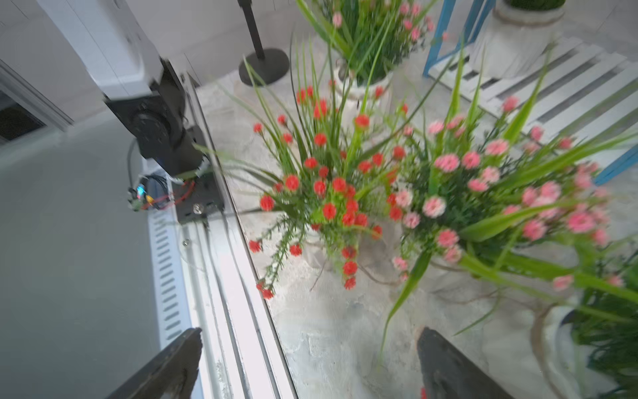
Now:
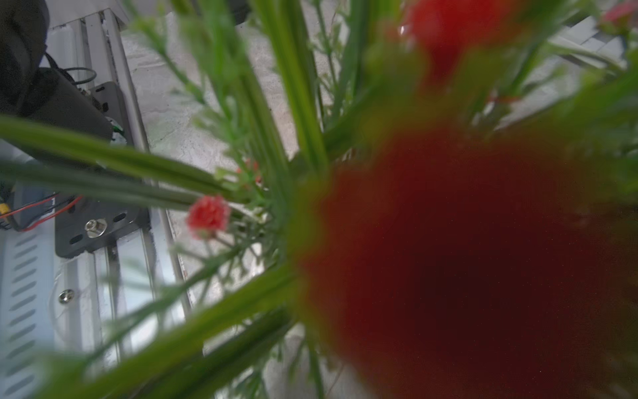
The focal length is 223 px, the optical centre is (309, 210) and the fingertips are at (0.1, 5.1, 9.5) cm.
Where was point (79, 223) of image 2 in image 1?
[188, 206]
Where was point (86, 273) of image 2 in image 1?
[193, 232]
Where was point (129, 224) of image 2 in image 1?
[214, 207]
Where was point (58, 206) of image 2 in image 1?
[176, 199]
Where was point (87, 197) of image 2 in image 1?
[191, 193]
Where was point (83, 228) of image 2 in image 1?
[192, 208]
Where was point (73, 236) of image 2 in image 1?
[186, 213]
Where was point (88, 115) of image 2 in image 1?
[193, 148]
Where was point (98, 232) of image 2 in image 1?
[199, 211]
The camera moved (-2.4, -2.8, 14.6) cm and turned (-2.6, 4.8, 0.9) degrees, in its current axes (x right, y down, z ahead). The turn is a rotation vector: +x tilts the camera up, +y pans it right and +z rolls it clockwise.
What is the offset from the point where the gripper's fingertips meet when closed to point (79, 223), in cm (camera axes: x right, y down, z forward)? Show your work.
In image 1: (188, 206)
Lens distortion: small
Without the rotation = (188, 206) rotated by (2.6, -4.8, -0.9) degrees = (162, 198)
Parallax in x = 162 - 79 = 83 px
Pixels from centre = 162 - 309 = -147 px
Depth = (focal length × move right - pixels from centre × move ahead) / parallax = (223 × (-2.4) - (-147) × 14.6) / 83 = (-535.2 - (-2146.2)) / 83 = 1611 / 83 = 19.4 cm
Right of the camera = (x - centre x) × depth / focal length = (79 - 309) × 19.4 / 223 = -20.0 cm
Down from the camera = (y - centre y) × depth / focal length = (223 - 210) × 19.4 / 223 = 1.1 cm
Offset = (right, down, depth) - fingertips = (-20.0, 1.1, 19.4) - (0.1, 5.1, 9.5) = (-20.1, -4.0, 9.9) cm
Between the fingers? no
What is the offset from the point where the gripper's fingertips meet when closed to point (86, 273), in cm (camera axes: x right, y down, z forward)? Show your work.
In image 1: (193, 232)
Lens distortion: small
Without the rotation = (193, 232) rotated by (2.6, -4.8, -0.9) degrees = (169, 225)
Parallax in x = 169 - 86 = 83 px
Pixels from centre = 169 - 309 = -140 px
Depth = (focal length × move right - pixels from centre × move ahead) / parallax = (223 × (-2.4) - (-140) × 14.6) / 83 = (-535.2 - (-2044)) / 83 = 1508.8 / 83 = 18.2 cm
Right of the camera ≈ -18.3 cm
Down from the camera ≈ 4.8 cm
Offset = (right, down, depth) - fingertips = (-18.3, 4.8, 18.2) - (0.1, 5.1, 9.5) = (-18.4, -0.3, 8.7) cm
Between the fingers? no
